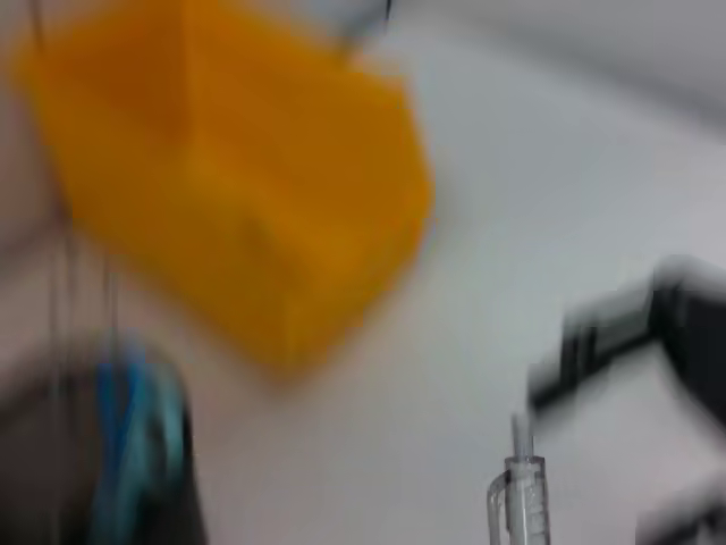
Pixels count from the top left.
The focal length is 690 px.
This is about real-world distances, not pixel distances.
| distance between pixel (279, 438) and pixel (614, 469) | 5.6 in |
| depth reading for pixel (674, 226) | 14.8 in |
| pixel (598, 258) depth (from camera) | 13.9 in |
